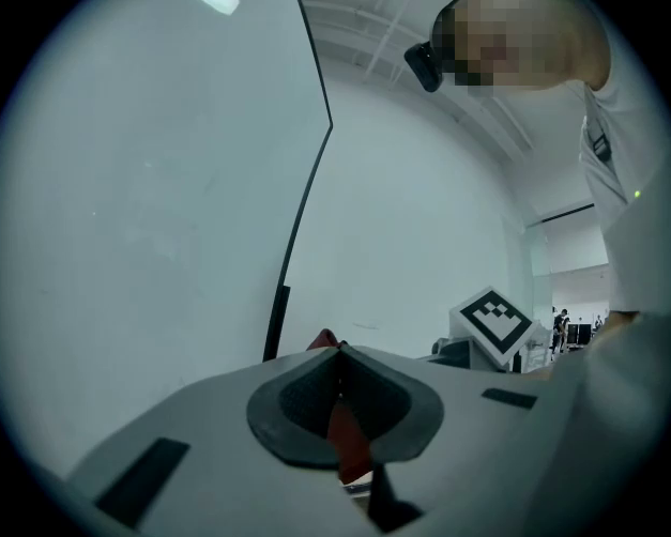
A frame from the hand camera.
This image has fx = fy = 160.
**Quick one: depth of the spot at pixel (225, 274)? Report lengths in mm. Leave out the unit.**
207

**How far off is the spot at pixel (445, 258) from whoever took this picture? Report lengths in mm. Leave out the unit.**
751

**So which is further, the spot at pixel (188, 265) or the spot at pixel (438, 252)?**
spot at pixel (438, 252)

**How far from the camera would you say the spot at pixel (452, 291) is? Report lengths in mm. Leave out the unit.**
730

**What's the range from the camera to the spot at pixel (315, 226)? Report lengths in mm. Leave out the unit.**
647

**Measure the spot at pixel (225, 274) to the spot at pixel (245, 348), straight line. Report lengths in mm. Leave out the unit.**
150

